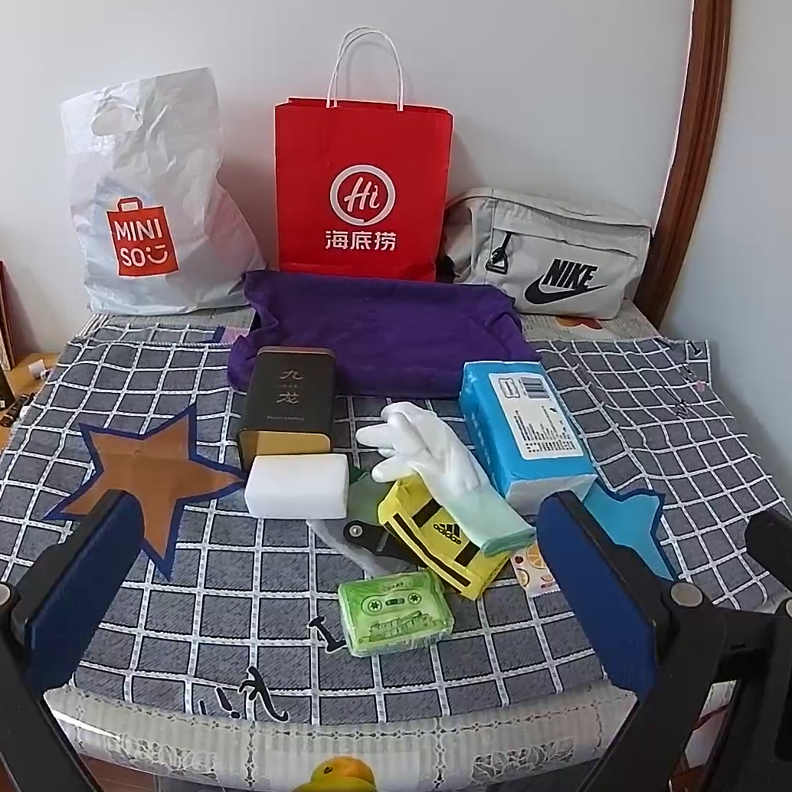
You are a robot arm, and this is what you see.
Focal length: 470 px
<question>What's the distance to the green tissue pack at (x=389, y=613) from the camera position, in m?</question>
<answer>~0.289 m</answer>
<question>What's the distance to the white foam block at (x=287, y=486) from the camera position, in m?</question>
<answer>~0.366 m</answer>
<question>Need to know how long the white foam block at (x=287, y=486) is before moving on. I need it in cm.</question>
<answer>~8.2 cm</answer>
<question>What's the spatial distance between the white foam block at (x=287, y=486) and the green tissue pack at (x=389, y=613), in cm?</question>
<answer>~13.1 cm</answer>
